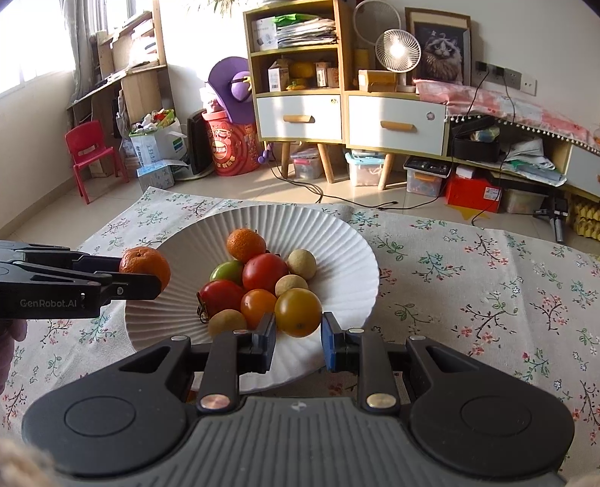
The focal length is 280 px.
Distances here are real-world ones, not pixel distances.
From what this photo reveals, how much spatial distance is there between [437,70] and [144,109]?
1635 millimetres

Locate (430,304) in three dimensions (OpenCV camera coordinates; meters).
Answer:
(0.114, 0.052, 0.222)

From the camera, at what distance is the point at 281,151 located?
125.1cm

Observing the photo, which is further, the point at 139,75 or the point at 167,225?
the point at 139,75

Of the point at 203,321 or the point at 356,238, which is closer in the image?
the point at 203,321

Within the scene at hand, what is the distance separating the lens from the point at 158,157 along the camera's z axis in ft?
4.564

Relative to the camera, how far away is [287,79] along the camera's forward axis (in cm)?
103.5

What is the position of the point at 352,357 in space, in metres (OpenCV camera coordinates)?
(0.019, 0.041, 0.095)

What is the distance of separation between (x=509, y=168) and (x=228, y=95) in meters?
1.195

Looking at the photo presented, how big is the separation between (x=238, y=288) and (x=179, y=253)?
0.084 m

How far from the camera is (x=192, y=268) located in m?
0.257

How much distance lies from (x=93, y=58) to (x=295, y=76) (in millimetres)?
1940

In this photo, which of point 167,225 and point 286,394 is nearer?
point 286,394

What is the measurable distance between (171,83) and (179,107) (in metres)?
0.175

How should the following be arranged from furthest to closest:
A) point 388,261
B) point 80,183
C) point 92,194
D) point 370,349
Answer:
point 92,194 > point 80,183 > point 388,261 > point 370,349

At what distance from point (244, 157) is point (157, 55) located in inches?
39.50

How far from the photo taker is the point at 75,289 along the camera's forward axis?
106 mm

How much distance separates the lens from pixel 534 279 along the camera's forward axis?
0.723ft

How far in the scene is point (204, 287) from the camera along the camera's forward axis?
21.2 cm

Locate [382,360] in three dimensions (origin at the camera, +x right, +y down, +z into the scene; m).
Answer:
(0.024, 0.034, 0.075)

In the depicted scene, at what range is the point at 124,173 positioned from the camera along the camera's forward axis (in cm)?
157.5

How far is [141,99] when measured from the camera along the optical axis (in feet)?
4.527

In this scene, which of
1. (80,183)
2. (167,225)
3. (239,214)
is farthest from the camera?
(80,183)
